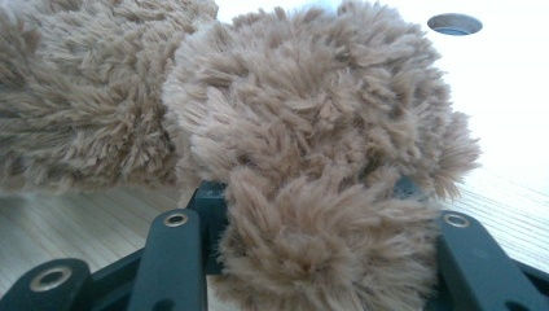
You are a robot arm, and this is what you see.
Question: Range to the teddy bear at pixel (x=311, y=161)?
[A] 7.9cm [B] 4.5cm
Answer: [A]

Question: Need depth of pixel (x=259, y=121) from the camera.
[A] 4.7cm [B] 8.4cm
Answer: [B]

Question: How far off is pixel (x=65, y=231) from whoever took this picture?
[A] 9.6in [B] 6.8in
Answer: [B]

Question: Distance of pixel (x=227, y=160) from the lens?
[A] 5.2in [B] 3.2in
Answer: [B]

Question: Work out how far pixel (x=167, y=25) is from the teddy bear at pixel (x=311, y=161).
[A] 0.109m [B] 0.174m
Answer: [A]

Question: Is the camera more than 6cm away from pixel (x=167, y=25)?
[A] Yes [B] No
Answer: [A]

